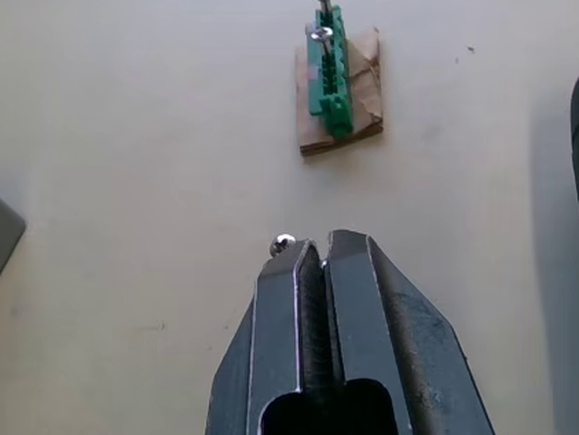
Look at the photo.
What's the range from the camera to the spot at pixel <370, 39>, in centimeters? 18.0 cm.
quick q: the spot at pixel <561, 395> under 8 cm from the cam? No.
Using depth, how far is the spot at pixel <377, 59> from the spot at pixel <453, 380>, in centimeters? 13.5 cm.
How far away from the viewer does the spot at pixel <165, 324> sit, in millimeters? 152 mm.
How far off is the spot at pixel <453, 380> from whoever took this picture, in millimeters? 61 mm.
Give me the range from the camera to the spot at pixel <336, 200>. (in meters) 0.154 m.
